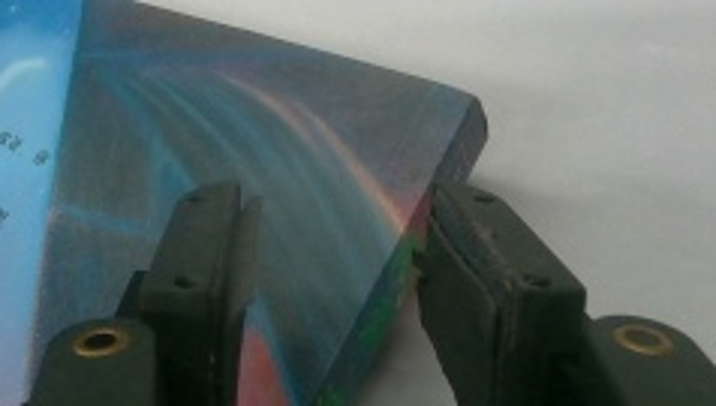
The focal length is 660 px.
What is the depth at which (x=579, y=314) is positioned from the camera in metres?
0.074

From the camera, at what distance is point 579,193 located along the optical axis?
148 millimetres

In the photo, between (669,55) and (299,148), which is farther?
(669,55)

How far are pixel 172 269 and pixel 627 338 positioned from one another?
0.164 ft

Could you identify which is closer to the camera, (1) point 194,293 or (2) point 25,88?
(1) point 194,293

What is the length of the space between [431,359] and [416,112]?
0.052m

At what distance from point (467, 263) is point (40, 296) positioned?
9.6 centimetres

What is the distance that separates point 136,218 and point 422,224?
0.060 metres

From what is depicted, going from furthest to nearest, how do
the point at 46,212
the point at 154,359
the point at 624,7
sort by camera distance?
1. the point at 624,7
2. the point at 46,212
3. the point at 154,359

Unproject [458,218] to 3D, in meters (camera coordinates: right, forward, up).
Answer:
(0.013, 0.091, -0.002)

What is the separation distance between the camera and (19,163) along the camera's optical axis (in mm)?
154

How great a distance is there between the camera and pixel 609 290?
0.450ft

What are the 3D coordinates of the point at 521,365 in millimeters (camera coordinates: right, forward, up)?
(18, 75, -18)

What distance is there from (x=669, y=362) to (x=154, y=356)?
0.052 meters

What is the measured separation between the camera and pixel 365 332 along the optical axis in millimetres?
120

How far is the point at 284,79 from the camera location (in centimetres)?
14.2

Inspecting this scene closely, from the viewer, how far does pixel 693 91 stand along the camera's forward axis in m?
0.151

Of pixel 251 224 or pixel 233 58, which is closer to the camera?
pixel 251 224

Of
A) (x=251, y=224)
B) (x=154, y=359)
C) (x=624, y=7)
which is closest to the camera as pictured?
(x=154, y=359)

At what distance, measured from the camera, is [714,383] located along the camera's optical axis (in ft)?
0.219

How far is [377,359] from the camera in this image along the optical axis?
0.144m

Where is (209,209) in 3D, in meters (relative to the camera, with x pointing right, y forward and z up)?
(-0.020, 0.088, -0.001)
